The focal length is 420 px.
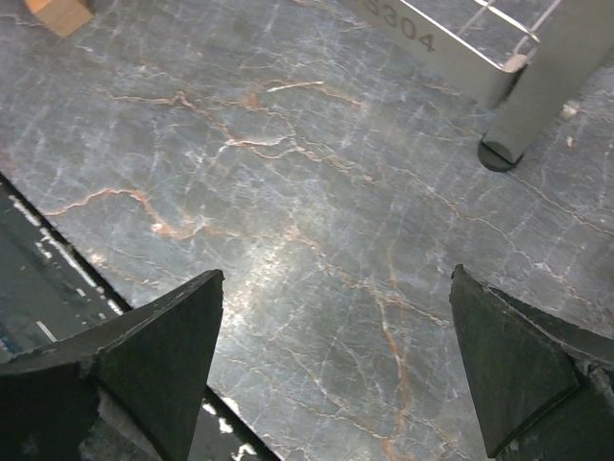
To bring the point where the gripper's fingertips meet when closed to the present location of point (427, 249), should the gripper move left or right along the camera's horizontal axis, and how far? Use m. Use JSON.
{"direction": "right", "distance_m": 0.053}

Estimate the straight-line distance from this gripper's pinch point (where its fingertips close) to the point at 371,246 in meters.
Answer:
0.076

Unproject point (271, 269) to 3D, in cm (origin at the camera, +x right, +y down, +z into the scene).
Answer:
(-1.9, 2.1, 23.0)

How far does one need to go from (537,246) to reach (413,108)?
100 mm

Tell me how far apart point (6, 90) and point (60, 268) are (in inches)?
5.21

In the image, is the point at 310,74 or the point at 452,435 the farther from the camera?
the point at 310,74

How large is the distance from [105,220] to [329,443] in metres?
0.181

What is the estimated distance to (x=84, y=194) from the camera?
0.265 metres

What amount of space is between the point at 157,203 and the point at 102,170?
0.147 ft

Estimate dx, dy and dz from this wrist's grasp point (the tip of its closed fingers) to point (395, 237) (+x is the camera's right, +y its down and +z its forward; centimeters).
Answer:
(3.7, -1.3, 7.0)

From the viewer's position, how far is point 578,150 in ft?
0.676

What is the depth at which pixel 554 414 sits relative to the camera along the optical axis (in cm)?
7.4

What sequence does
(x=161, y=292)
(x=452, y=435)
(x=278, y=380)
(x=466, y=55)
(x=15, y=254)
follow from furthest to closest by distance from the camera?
1. (x=15, y=254)
2. (x=161, y=292)
3. (x=278, y=380)
4. (x=452, y=435)
5. (x=466, y=55)

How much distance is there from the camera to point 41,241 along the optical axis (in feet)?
0.866

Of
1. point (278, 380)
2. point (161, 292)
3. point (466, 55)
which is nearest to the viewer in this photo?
point (466, 55)

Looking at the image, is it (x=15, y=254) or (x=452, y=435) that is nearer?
(x=452, y=435)

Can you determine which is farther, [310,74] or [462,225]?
[310,74]

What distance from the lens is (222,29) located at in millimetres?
266

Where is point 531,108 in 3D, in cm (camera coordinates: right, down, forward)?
(9.0, -4.9, 15.9)

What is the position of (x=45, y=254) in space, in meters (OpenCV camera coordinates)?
(-0.157, 0.014, 0.262)

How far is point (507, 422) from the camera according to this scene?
9.5cm

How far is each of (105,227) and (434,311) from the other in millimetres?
197

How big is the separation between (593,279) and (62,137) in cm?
31.9

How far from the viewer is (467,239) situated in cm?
21.0

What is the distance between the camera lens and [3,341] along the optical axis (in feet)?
0.831

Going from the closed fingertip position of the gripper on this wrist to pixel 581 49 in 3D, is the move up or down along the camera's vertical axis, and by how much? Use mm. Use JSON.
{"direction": "up", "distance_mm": 73}

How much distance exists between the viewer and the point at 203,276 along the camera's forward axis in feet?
0.447
